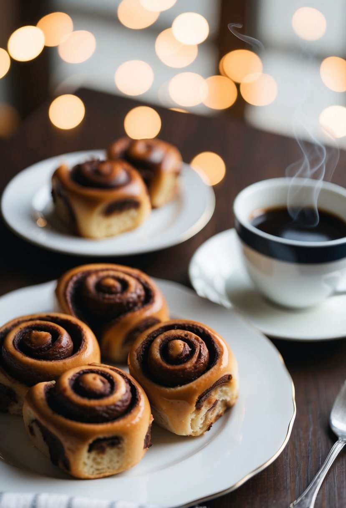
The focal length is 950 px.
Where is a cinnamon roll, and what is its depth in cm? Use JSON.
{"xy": [89, 421], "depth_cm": 55.0}
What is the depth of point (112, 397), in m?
0.56
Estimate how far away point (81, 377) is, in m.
0.56
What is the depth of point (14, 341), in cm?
59.5
